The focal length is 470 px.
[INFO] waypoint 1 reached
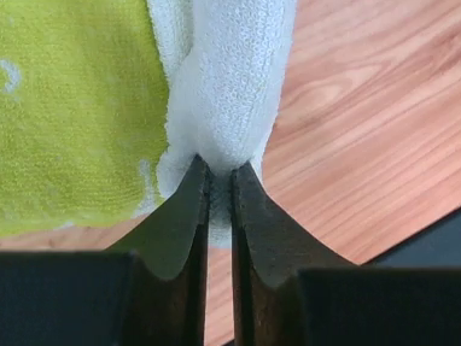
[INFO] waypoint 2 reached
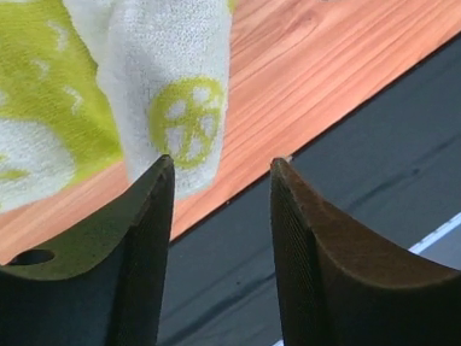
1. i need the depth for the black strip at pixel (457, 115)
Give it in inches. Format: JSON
{"estimate_in": 9.9}
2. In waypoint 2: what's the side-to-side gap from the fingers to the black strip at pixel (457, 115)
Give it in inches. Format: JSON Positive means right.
{"right_in": 5.0}
